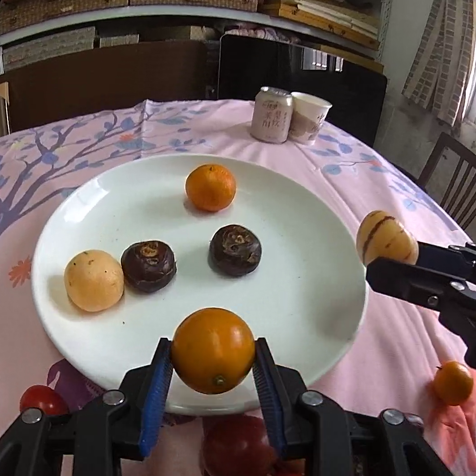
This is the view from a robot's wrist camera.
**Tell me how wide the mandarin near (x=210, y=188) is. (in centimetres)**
4.7 cm

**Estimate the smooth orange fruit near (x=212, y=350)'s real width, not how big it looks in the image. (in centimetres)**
3.5 cm

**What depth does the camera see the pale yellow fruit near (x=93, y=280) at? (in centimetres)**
16.3 cm

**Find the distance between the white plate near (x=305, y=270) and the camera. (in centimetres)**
22.3 cm

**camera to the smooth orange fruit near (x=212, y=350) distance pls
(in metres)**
0.100 m

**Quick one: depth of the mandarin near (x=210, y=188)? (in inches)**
9.3 in

